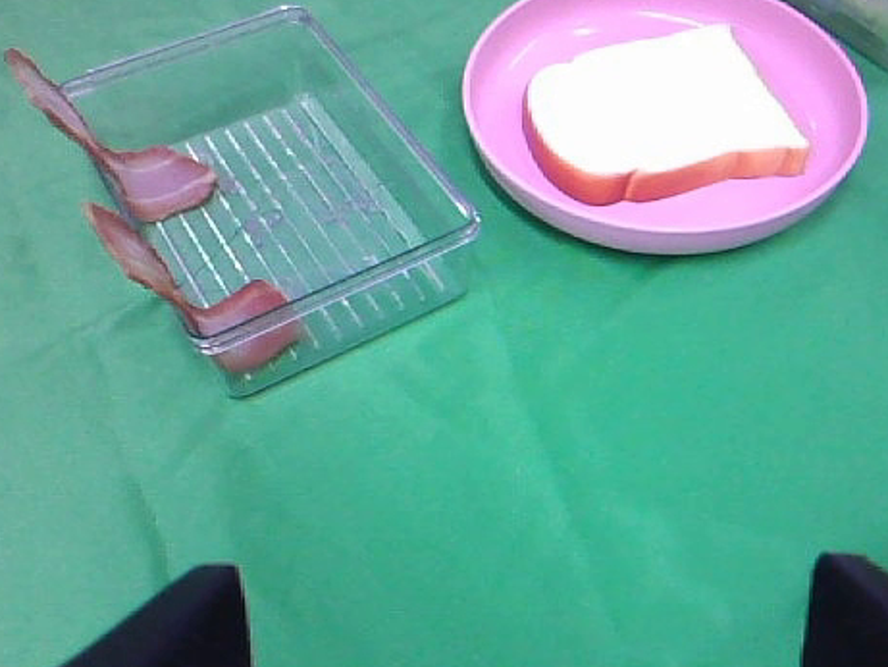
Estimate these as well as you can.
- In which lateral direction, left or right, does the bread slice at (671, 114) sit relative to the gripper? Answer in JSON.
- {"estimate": "right"}
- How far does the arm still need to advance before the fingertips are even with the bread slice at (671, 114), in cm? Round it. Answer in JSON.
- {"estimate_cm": 41}
